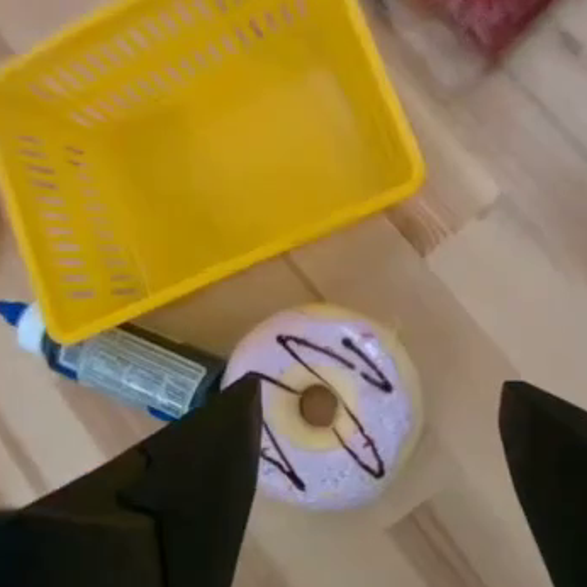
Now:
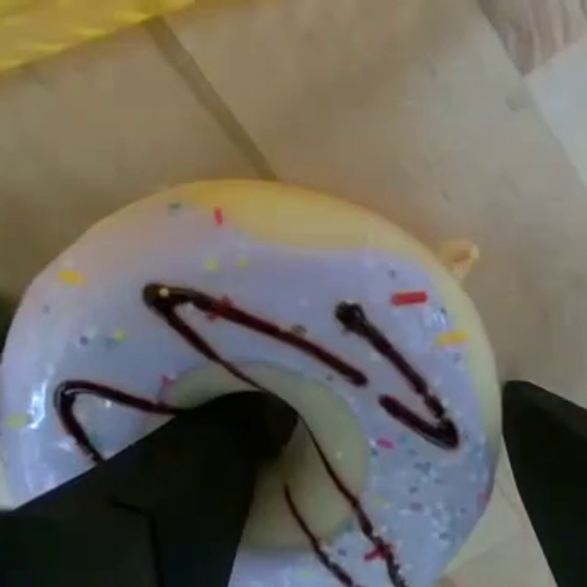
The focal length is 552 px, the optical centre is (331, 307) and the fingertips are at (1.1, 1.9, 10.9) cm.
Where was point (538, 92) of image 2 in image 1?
[430, 263]
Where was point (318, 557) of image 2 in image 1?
[344, 448]
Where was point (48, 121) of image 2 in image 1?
[245, 289]
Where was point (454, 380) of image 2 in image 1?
[387, 365]
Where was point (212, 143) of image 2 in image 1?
[302, 293]
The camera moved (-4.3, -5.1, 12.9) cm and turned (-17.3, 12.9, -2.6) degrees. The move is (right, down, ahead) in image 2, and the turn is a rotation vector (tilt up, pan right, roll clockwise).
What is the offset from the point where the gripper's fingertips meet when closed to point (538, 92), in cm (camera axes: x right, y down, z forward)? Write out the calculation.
Match in image 1: (430, 263)
Lens distortion: small
Corrected for the turn = (430, 263) rotated by (17.3, -12.9, 2.6) degrees = (312, 89)
Shift in x = 312 - 538 = -226 px
Pixels from centre = 312 - 331 = -19 px
Depth = (focal length × move right - pixels from centre × move ahead) / shift = (552 × (-4.3) - (-19) × 12.9) / (-226) = (-2373.6 - (-245.1)) / (-226) = -2128.5 / (-226) = 9.4 cm
Right of the camera = (x - centre x) × depth / focal length = (538 - 331) × 9.4 / 552 = 3.5 cm
Down from the camera = (y - centre y) × depth / focal length = (92 - 307) × 9.4 / 552 = -3.7 cm
From the fingertips = (right, down, depth) - fingertips = (3.5, -3.7, 9.4) - (1.1, 1.9, 10.9) = (2.4, -5.6, -1.5) cm
Between the fingers? no
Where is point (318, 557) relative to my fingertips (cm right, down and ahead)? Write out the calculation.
Match in image 1: (344, 448)
Lens distortion: small
Corrected for the turn = (344, 448) rotated by (17.3, -12.9, 2.6) degrees = (216, 276)
Shift in y = 276 - 557 = -281 px
Pixels from centre = 276 - 307 = -31 px
Depth = (focal length × move down - pixels from centre × move ahead) / shift = (552 × (-5.1) - (-31) × 12.9) / (-281) = (-2815.2 - (-399.9)) / (-281) = -2415.3 / (-281) = 8.6 cm
Right of the camera = (x - centre x) × depth / focal length = (318 - 331) × 8.6 / 552 = -0.2 cm
Down from the camera = (y - centre y) × depth / focal length = (557 - 307) × 8.6 / 552 = 3.9 cm
From the fingertips = (right, down, depth) - fingertips = (-0.2, 3.9, 8.6) - (1.1, 1.9, 10.9) = (-1.3, 2.0, -2.3) cm
Between the fingers? maybe
